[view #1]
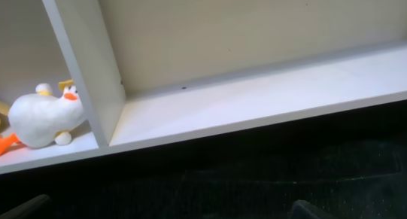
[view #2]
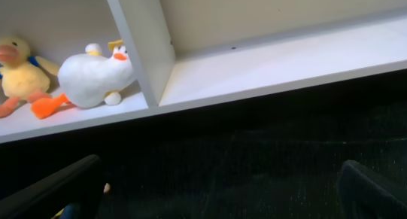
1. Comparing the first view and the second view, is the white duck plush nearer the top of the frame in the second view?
yes
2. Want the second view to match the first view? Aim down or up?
up
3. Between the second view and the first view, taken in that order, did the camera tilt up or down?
up
